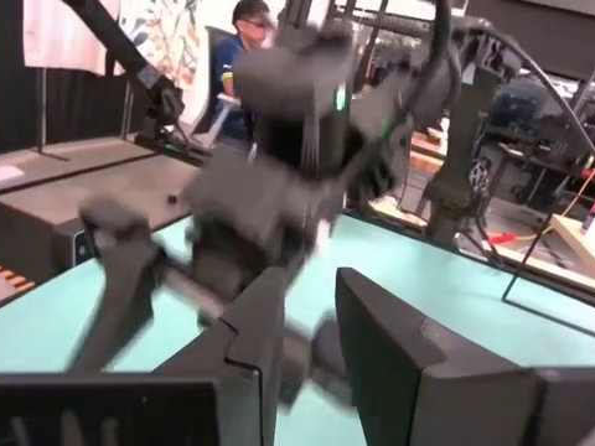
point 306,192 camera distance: 18.2cm
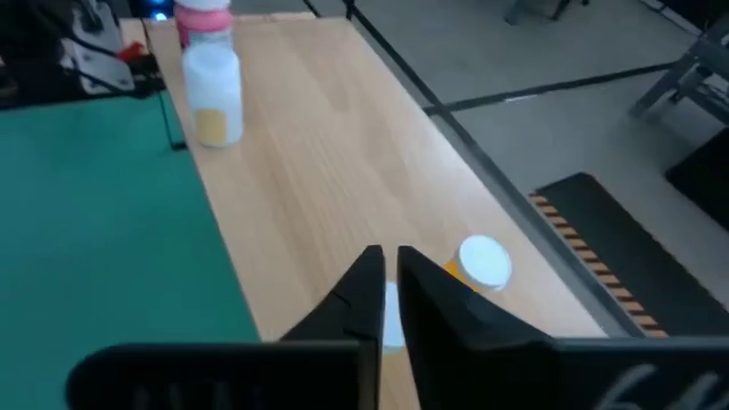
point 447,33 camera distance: 258.7cm
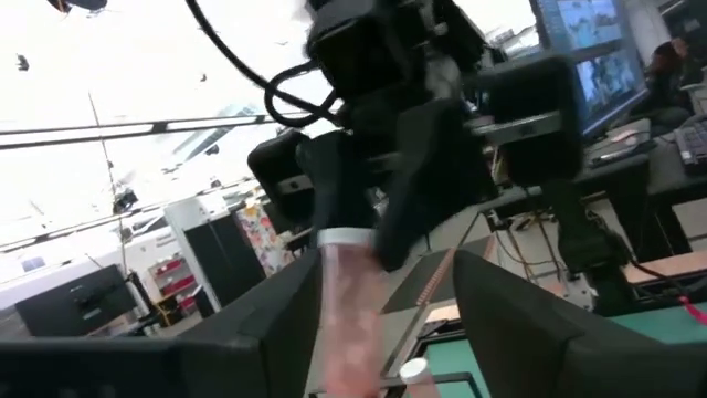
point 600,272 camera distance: 58.6cm
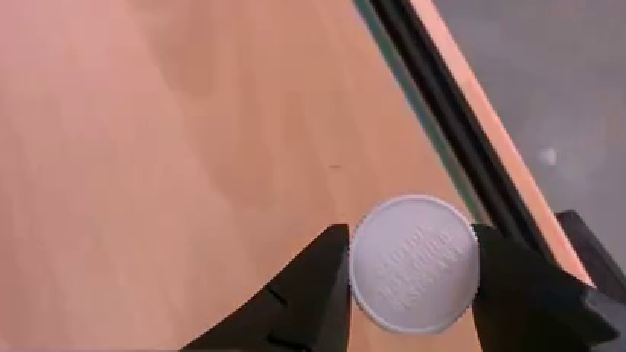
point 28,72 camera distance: 20.1cm
